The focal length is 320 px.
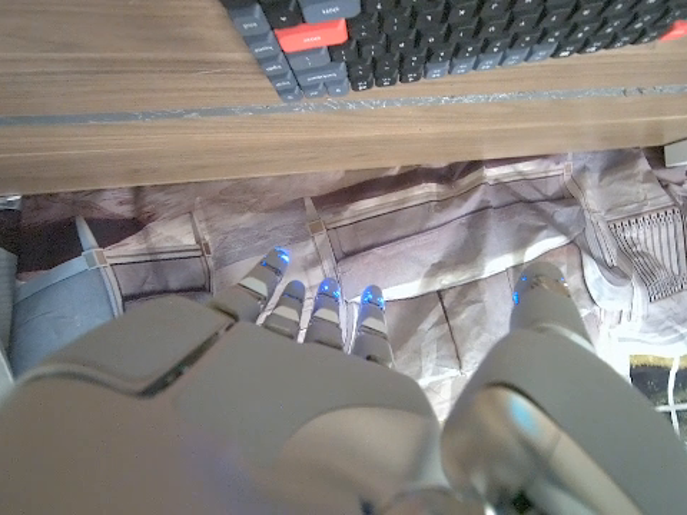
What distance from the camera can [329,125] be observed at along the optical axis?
14.94 inches

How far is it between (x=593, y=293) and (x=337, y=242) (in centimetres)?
56.3

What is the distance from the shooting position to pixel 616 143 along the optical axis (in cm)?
62.4

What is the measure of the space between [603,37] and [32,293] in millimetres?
726

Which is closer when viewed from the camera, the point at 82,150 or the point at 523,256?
the point at 82,150

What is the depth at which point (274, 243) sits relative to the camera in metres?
0.533

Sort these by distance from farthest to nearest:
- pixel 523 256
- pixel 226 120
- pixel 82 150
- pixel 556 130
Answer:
pixel 523 256
pixel 556 130
pixel 82 150
pixel 226 120

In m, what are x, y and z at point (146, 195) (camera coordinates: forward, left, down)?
(0.546, 0.323, -0.095)

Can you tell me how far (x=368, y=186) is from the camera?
58.0 cm

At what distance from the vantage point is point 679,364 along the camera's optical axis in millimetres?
645

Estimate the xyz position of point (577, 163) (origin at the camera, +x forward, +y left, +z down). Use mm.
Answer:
(679, -515, -190)

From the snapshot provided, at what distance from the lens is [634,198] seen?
2.211 ft

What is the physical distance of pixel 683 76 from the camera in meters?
0.349

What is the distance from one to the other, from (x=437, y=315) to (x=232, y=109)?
0.458 m

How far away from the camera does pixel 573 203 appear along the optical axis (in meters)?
0.666

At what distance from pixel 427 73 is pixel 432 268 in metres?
0.416

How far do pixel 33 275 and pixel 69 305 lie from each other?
0.069m

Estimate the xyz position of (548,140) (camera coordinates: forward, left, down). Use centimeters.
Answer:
(55.0, -36.4, -19.0)

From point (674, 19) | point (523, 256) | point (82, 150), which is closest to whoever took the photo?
point (674, 19)

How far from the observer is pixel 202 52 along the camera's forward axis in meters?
0.229

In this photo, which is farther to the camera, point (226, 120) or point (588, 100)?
point (588, 100)

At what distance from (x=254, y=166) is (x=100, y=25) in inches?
12.15

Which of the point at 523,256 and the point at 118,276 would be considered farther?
the point at 523,256
